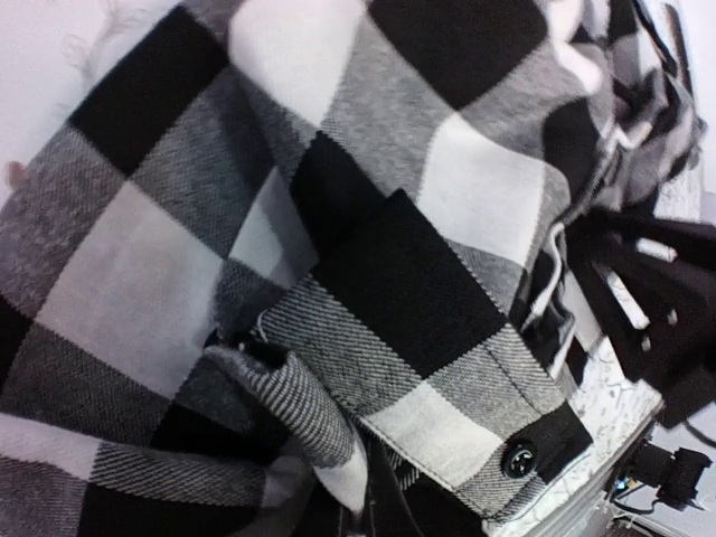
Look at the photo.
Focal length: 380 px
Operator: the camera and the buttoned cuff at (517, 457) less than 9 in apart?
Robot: Yes.
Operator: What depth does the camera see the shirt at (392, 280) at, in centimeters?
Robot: 7.8
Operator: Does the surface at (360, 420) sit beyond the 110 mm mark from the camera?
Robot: No.
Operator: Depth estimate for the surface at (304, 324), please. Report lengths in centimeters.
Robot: 7.8
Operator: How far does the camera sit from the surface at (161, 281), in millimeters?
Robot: 87
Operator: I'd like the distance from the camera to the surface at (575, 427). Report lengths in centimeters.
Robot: 9.3
